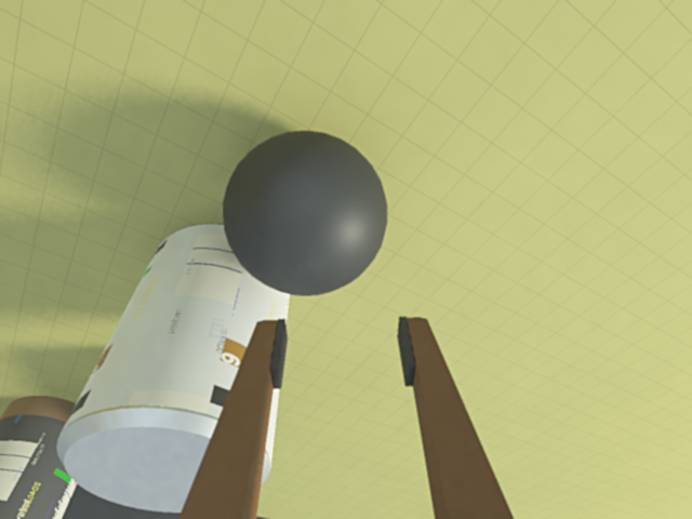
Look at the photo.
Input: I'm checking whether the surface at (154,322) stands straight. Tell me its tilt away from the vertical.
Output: 0°
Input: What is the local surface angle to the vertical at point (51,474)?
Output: 0°
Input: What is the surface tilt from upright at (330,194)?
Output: 40°
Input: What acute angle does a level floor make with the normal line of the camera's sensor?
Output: 51°
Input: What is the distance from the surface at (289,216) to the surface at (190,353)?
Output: 0.060 m
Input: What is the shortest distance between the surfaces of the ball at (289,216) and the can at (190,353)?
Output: 0.008 m
